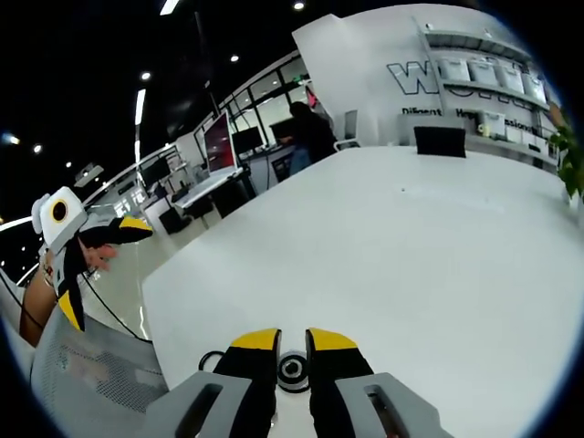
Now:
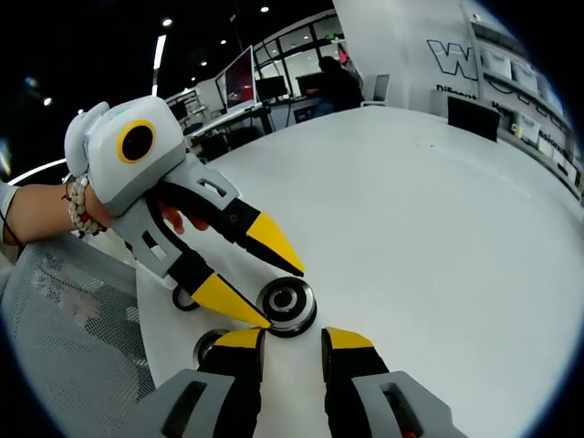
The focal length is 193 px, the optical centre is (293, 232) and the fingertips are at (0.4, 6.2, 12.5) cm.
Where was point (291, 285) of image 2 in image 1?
[297, 357]
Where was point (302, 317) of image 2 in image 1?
[303, 379]
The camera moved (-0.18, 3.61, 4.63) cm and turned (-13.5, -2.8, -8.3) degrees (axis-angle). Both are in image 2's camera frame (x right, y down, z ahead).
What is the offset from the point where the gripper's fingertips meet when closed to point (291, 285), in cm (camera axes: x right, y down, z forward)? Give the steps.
Same point in image 1: (297, 357)
Lens distortion: too large to triangulate
Estimated depth ≈ 13.3 cm
Right of the camera = (x - centre x) × depth / focal length = (291 - 293) × 13.3 / 193 = -0.1 cm
Down from the camera = (y - centre y) × depth / focal length = (285 - 232) × 13.3 / 193 = 3.7 cm
Offset = (right, down, depth) - fingertips = (-0.1, 3.7, 13.3) - (0.4, 6.2, 12.5) = (-0.5, -2.5, 0.8) cm
Would the fingertips close on that exact spot? no
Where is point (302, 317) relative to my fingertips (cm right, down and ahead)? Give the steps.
Same point in image 1: (303, 379)
Lens distortion: too large to triangulate
Estimated depth ≈ 11.5 cm
Right of the camera ≈ 0.6 cm
Down from the camera ≈ 5.4 cm
Offset = (right, down, depth) - fingertips = (0.6, 5.4, 11.5) - (0.4, 6.2, 12.5) = (0.2, -0.8, -1.0) cm
Would the fingertips close on that exact spot? yes
